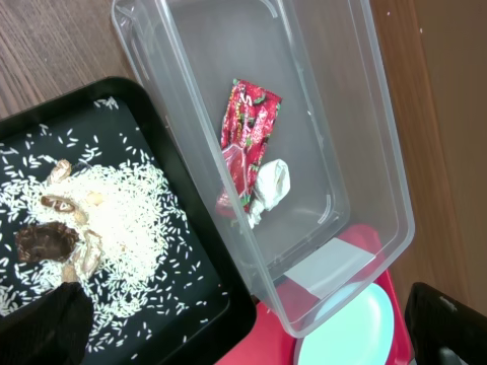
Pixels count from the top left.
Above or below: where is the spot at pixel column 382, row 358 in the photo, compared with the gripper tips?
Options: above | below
below
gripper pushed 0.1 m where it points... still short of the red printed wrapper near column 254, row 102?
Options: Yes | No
Yes
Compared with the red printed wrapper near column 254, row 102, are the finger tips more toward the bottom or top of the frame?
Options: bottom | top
bottom
